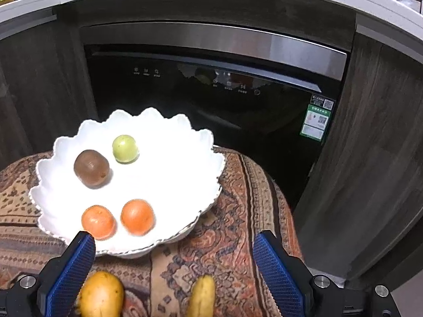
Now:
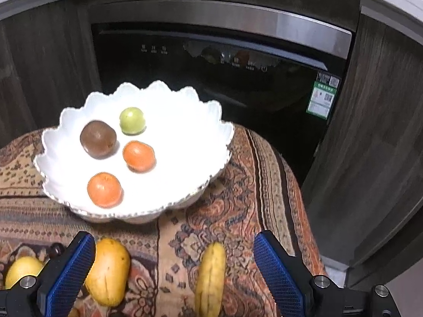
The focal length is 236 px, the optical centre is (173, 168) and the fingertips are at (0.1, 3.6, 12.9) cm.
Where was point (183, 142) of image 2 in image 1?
[175, 171]
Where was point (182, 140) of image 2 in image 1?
[174, 169]
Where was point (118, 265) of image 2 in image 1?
[112, 298]
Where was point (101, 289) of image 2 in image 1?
out of view
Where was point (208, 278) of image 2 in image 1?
[198, 310]
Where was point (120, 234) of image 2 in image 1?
[115, 266]
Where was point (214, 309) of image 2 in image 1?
out of view
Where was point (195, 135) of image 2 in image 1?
[187, 164]
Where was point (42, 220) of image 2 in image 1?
[39, 249]
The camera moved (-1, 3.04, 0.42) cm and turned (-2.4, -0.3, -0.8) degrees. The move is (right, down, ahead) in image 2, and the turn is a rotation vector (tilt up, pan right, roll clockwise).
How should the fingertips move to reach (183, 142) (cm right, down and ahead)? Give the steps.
Same point in image 1: (175, 171)
Lens distortion: small
Corrected for the turn = (175, 171) rotated by (2.4, 0.3, 0.8) degrees = (176, 161)
Shift in y = 161 - 142 = 19 px
Pixels from centre = 161 - 168 = -7 px
Depth = (focal length * move down - pixels from centre * move ahead) / shift = (236 * 3.04 - (-7) * 0.42) / 19 = (717.44 - (-2.94)) / 19 = 720.38 / 19 = 37.9 cm
Right of the camera = (x - centre x) * depth / focal length = (183 - 173) * 37.9 / 236 = 1.6 cm
Down from the camera = (y - centre y) * depth / focal length = (142 - 168) * 37.9 / 236 = -4.2 cm
From the fingertips = (right, down, depth) - fingertips = (1.6, -4.2, 37.9) - (0.1, 3.6, 12.9) = (1.5, -7.8, 25.0) cm
If I closed now, would that point be between the fingertips? no
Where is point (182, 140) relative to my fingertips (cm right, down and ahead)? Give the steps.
Same point in image 1: (174, 169)
Lens distortion: small
Corrected for the turn = (174, 169) rotated by (2.4, 0.3, 0.8) degrees = (175, 159)
Shift in y = 159 - 140 = 19 px
Pixels from centre = 159 - 168 = -9 px
Depth = (focal length * move down - pixels from centre * move ahead) / shift = (236 * 3.04 - (-9) * 0.42) / 19 = (717.44 - (-3.78)) / 19 = 721.22 / 19 = 38.0 cm
Right of the camera = (x - centre x) * depth / focal length = (182 - 173) * 38.0 / 236 = 1.4 cm
Down from the camera = (y - centre y) * depth / focal length = (140 - 168) * 38.0 / 236 = -4.5 cm
From the fingertips = (right, down, depth) - fingertips = (1.4, -4.5, 38.0) - (0.1, 3.6, 12.9) = (1.3, -8.1, 25.1) cm
If I closed now, would that point be between the fingertips? no
